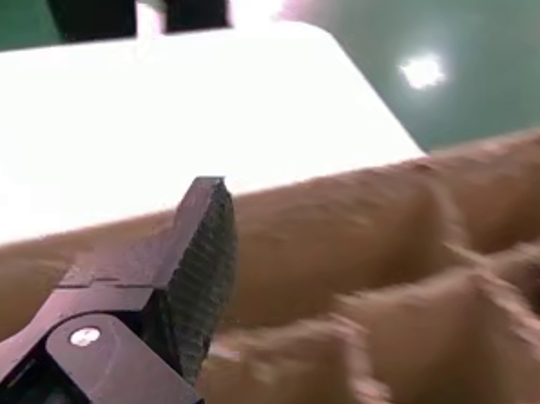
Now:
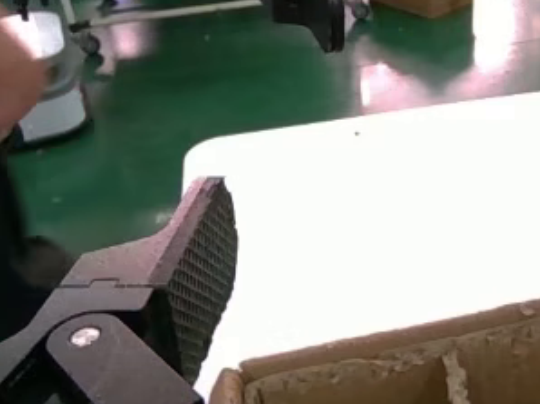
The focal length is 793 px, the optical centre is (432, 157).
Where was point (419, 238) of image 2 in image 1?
[145, 165]
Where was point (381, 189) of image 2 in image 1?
[106, 117]
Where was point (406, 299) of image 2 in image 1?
hidden
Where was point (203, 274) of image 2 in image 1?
on the gripper
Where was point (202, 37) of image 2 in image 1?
out of view
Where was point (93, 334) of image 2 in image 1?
on the gripper
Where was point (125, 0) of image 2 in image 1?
out of view
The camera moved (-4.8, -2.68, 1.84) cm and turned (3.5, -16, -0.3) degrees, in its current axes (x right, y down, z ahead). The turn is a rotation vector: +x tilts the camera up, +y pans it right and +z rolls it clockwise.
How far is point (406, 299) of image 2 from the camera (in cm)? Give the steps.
Same point in image 1: hidden, so can't triangulate
Depth by eye ≈ 77.7 cm
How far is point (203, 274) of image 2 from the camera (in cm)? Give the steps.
Same point in image 1: it moves with the camera, so can't triangulate
Depth by eye ≈ 12.6 cm
